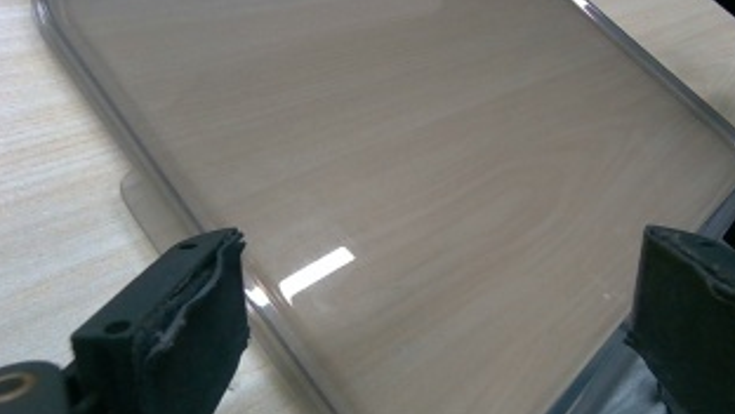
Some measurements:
So how far is the lid near (396, 170) from the point at (340, 139)? Tell me briefly.
0.024 metres

Please report the distance between the lens and the lid near (396, 170). Tell me briefly.
0.197 metres.

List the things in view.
Transparent plastic lid or tray, wood-grain surface, two gripper fingers

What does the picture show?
A clear, grey-tinted plastic lid or tray lies on a light wood-grain surface between two dark gripper fingers.

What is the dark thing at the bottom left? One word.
Gripper

